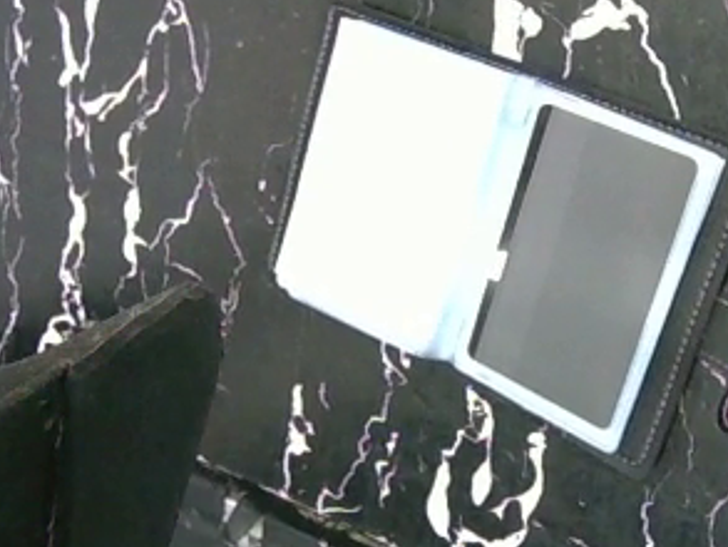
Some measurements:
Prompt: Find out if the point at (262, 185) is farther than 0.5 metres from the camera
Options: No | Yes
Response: No

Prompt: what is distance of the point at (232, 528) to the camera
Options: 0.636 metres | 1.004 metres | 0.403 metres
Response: 0.403 metres

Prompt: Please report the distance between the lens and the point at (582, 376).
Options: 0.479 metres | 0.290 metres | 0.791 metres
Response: 0.290 metres

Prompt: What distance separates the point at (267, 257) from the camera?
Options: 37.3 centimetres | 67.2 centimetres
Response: 37.3 centimetres

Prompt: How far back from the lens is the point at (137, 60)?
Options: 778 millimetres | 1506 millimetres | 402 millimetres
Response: 402 millimetres

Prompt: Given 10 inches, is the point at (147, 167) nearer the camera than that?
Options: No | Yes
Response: No

